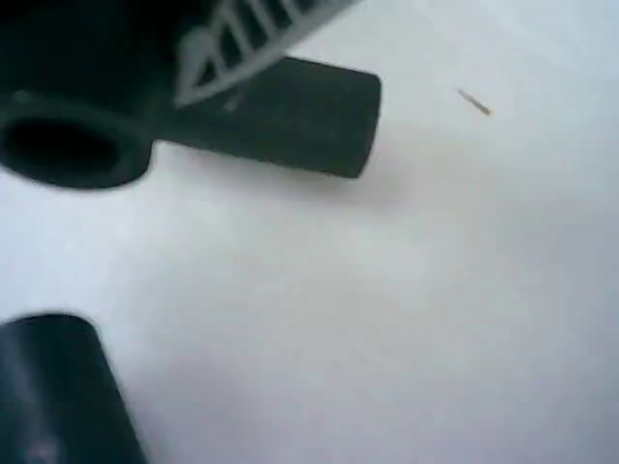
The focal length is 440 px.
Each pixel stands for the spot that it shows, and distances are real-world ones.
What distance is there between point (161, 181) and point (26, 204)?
0.018 m

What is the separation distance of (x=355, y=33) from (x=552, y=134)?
0.149ft

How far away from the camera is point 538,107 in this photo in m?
0.093

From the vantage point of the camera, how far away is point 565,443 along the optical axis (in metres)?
0.058

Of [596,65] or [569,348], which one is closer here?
[569,348]

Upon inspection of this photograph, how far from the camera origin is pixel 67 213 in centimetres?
6.1

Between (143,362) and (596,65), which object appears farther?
(596,65)

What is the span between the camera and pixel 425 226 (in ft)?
0.235

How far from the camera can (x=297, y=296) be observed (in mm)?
62

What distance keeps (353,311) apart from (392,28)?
66mm

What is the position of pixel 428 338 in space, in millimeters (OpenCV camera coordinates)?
(18, 16, 62)

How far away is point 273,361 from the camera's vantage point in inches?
2.22

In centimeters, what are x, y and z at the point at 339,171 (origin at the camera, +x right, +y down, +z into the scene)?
(0.6, -0.8, 6.9)

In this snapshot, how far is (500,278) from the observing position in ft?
0.228

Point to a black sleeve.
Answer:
(290, 116)

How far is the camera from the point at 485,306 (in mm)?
66

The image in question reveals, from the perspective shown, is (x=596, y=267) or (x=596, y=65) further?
(x=596, y=65)

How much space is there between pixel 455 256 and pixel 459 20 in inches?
2.48
